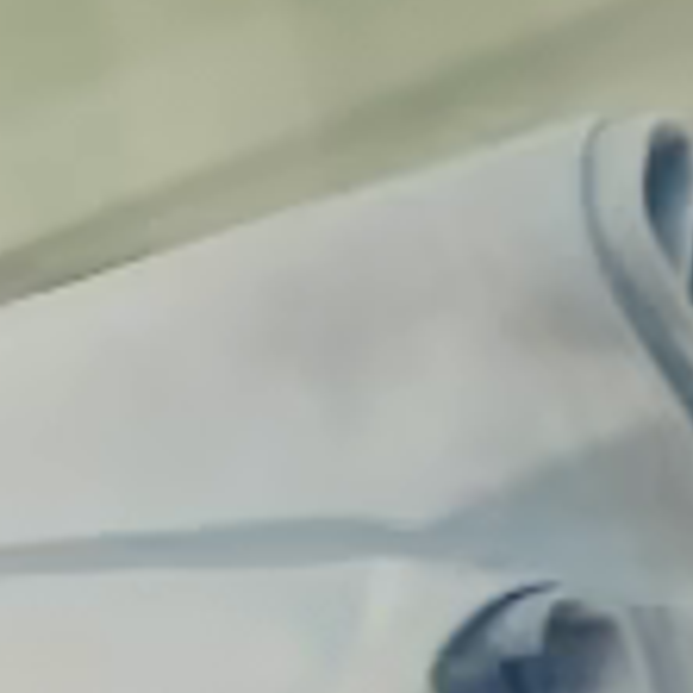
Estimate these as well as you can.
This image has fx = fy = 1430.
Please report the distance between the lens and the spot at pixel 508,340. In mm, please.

194 mm.

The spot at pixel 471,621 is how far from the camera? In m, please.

0.205 m.

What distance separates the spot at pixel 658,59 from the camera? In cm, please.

17.2 cm.

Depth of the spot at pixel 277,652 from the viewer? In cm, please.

23.5 cm.

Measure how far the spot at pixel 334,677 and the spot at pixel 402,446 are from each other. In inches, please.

1.7 in.

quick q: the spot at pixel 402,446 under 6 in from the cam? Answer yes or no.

No.

